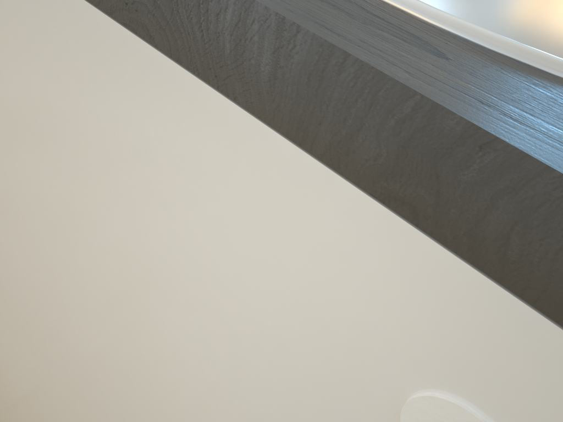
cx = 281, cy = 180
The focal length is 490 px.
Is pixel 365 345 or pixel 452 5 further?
pixel 452 5

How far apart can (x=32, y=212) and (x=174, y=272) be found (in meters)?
0.16

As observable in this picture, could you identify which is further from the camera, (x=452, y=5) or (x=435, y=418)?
(x=452, y=5)

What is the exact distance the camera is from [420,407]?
0.60 ft

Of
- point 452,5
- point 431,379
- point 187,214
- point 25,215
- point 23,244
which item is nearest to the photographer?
point 431,379

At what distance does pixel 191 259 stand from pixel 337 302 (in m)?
0.09

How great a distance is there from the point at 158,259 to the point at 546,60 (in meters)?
0.21

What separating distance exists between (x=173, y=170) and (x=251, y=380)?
0.12 m

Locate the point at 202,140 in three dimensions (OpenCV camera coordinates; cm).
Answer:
(-3, -2, 21)

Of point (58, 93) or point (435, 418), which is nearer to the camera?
point (435, 418)

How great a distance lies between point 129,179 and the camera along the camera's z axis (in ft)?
0.85

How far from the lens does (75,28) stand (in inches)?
9.5

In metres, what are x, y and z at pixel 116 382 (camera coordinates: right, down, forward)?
(-0.13, 0.16, 0.38)

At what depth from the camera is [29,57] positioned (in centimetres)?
28

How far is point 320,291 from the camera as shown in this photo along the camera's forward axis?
20 centimetres

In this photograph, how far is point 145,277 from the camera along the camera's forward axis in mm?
288

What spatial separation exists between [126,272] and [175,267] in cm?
6

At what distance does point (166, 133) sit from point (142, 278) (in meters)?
0.11

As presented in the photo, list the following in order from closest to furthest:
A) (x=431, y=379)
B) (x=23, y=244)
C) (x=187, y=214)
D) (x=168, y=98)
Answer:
(x=431, y=379)
(x=168, y=98)
(x=187, y=214)
(x=23, y=244)

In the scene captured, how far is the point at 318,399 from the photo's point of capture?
23 centimetres

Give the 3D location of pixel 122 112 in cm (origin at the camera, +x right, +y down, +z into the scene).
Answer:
(-8, -3, 24)

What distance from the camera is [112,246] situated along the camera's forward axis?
0.30 metres

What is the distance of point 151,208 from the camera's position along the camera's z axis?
0.26m
